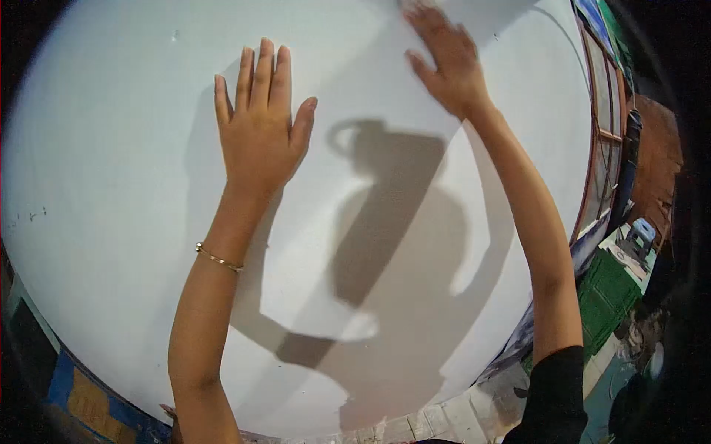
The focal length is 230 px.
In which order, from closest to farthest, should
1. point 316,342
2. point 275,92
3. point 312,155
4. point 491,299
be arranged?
point 275,92
point 312,155
point 316,342
point 491,299

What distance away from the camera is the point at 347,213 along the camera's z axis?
11.43 inches

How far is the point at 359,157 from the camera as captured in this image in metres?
0.259

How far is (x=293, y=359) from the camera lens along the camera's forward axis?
17.02 inches

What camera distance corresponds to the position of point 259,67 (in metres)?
0.180

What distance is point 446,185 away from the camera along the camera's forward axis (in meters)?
0.297

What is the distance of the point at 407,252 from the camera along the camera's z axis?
34.4 cm

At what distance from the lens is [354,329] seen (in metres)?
0.417

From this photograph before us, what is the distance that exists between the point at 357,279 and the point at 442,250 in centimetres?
15.1

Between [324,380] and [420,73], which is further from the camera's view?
[324,380]

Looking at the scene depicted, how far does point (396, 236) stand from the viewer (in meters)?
0.322

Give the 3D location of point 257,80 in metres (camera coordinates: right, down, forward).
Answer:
(-0.086, -0.145, 0.184)

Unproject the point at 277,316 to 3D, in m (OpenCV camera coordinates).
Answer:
(-0.110, 0.155, 0.351)

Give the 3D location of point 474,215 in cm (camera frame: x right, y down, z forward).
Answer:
(21.9, -1.4, 33.3)

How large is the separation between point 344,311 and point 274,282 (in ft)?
0.446

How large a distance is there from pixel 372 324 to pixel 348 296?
0.355 feet

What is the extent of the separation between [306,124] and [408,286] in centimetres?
31.0

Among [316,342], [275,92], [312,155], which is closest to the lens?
[275,92]

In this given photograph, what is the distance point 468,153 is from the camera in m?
0.279

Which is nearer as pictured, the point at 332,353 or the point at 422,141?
the point at 422,141

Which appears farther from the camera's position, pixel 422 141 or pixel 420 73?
pixel 422 141

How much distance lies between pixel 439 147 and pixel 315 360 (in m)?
0.488

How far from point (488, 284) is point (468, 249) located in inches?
6.36
